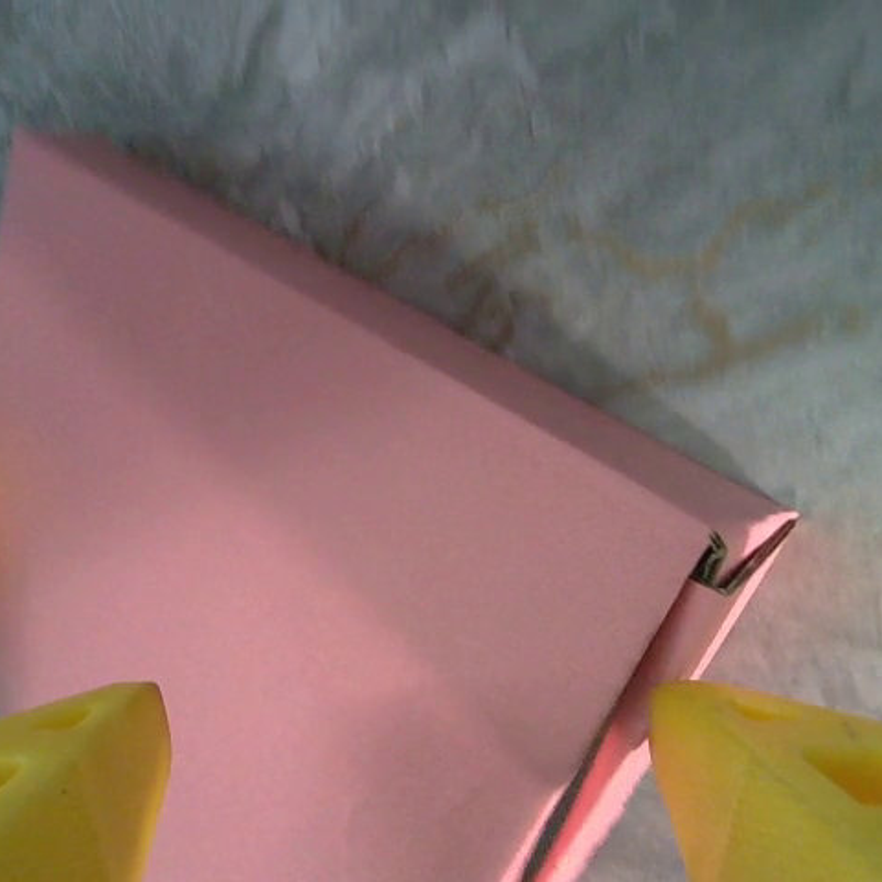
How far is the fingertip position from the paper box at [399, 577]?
roughly 2.3 cm
